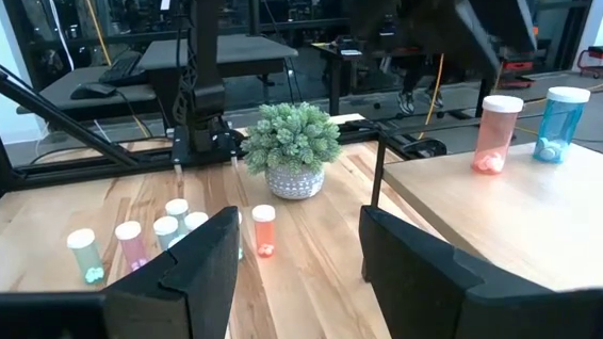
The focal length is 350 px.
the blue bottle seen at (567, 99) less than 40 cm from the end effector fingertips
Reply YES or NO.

YES.

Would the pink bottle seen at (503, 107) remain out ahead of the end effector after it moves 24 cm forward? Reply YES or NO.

NO.

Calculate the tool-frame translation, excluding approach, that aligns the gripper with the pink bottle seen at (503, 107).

16.8 cm right and 0.0 cm up.

